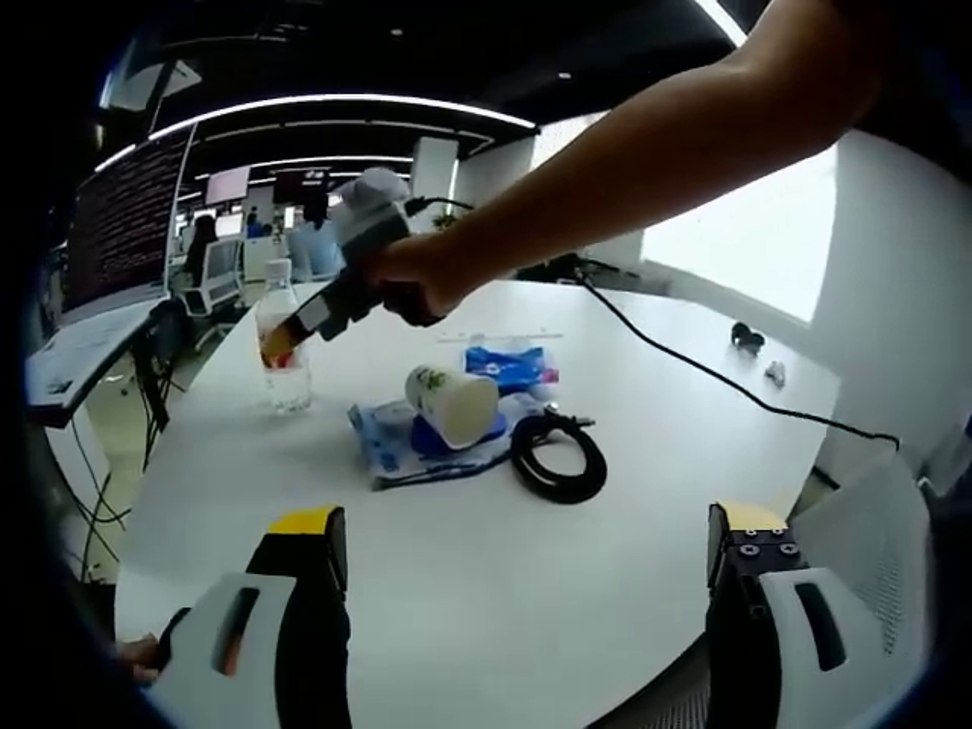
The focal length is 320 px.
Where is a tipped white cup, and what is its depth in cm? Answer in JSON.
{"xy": [454, 406], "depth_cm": 28.9}
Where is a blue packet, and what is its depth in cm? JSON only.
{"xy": [397, 444], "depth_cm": 30.2}
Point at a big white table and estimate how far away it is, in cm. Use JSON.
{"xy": [454, 577], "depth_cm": 19.3}
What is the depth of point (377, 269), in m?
0.242
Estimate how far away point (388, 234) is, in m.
0.236
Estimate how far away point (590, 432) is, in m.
0.389
